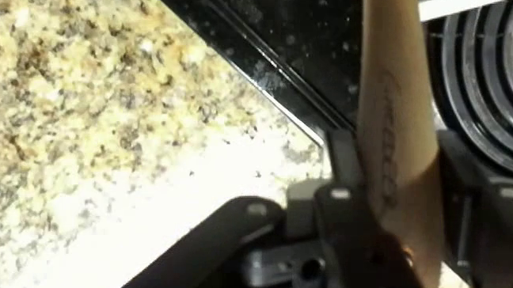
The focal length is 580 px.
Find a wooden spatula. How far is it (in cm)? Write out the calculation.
Position in the image: (398, 143)
Endpoints: (361, 63), (425, 59)
Size in pixels = sqrt((425 - 361)^2 + (63 - 59)^2) = 64 px
True size ≈ 1.7 cm
Distance = focal length * true size / size in pixels = 580 * 1.7 / 64 = 15.4 cm
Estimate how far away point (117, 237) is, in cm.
43.0
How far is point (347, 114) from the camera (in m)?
0.350
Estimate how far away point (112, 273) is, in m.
0.441
